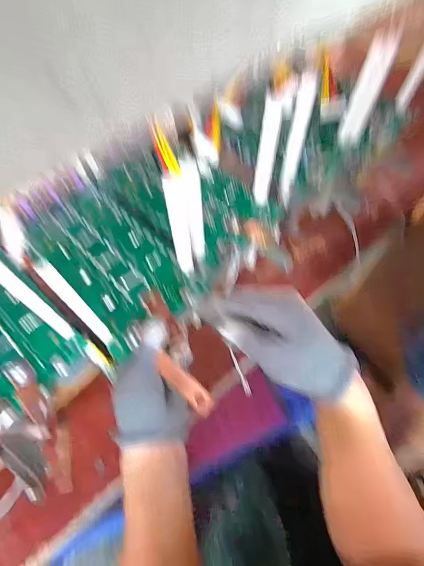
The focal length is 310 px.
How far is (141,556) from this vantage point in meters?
0.27

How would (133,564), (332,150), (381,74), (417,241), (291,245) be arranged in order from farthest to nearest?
(417,241)
(291,245)
(332,150)
(381,74)
(133,564)

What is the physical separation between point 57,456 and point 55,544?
3.78 inches

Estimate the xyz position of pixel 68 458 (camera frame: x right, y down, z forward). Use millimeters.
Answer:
(-192, 236, 420)

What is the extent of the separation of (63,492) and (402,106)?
0.75 meters

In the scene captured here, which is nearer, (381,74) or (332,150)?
(381,74)

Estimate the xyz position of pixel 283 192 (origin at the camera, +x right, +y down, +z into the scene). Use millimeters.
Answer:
(107, -135, 466)

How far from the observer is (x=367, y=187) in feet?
2.08

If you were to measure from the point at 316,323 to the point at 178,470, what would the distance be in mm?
182

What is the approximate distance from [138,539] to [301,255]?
17.24 inches

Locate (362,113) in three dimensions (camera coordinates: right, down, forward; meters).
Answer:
(0.210, -0.237, 0.436)

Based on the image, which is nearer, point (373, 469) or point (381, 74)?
point (373, 469)

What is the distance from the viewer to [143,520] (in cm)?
27.2

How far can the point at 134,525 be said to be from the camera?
0.27 m

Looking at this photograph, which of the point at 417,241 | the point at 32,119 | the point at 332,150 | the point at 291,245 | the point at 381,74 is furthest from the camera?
the point at 417,241

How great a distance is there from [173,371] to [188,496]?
4.48 inches

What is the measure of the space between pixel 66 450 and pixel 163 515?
211mm

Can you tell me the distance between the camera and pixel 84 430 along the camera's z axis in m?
0.44

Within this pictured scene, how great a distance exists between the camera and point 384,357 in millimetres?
740

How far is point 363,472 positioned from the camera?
10.75 inches

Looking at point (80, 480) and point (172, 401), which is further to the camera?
point (80, 480)

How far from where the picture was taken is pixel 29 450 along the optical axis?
0.34 metres

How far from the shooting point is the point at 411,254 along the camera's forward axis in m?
0.62
